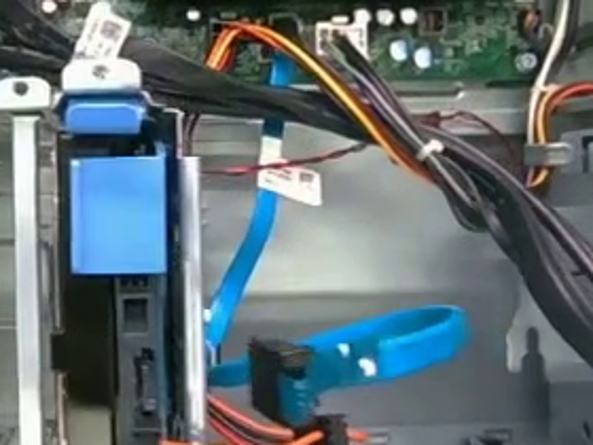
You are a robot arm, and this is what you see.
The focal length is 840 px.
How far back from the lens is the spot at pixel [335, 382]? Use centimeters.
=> 21.8 centimeters
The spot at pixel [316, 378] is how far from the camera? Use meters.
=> 0.214 meters
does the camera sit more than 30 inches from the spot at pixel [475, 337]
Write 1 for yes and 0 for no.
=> 0
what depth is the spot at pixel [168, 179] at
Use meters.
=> 0.195 meters
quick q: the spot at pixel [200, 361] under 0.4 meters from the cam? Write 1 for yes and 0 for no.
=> 1
